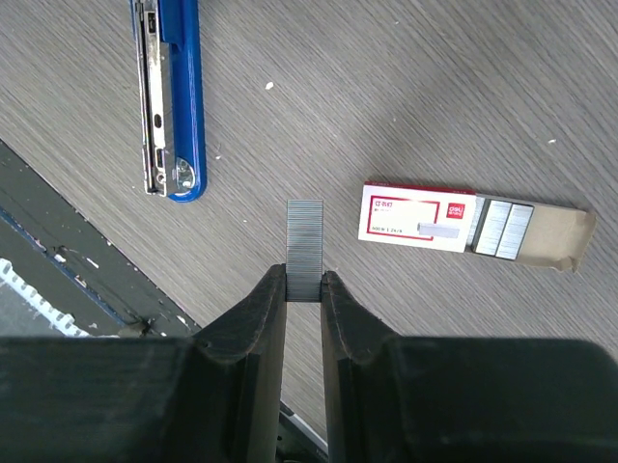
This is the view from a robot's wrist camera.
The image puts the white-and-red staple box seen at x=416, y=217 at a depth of 24cm.
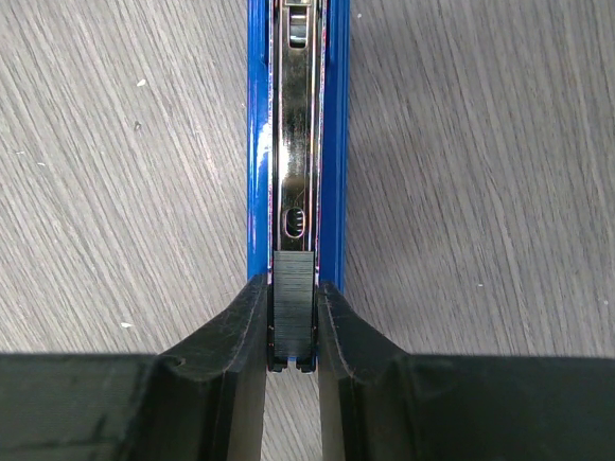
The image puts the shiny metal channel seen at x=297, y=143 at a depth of 12cm.
